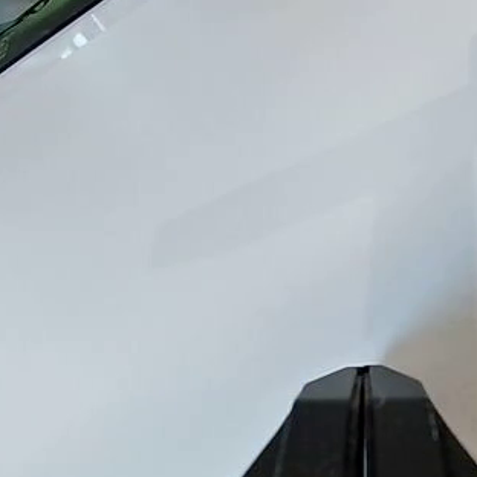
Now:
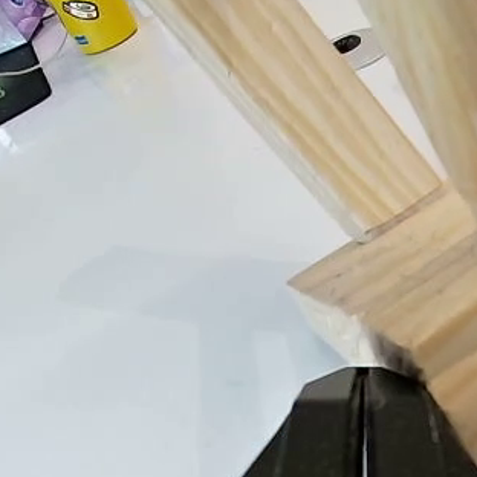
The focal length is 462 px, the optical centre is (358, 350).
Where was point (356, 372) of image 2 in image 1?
on the gripper
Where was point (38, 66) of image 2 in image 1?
out of view
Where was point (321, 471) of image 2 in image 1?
on the gripper
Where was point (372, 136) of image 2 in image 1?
out of view
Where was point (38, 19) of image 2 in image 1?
out of view
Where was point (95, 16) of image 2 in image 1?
out of view
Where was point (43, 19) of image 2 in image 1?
out of view
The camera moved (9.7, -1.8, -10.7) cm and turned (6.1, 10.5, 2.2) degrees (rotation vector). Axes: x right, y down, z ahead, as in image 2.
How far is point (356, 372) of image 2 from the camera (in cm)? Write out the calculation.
Match in image 1: it moves with the camera, so can't triangulate
Estimated depth ≈ 9.1 cm
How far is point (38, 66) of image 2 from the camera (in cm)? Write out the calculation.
Match in image 1: out of view, so can't triangulate
Estimated depth ≈ 52.0 cm
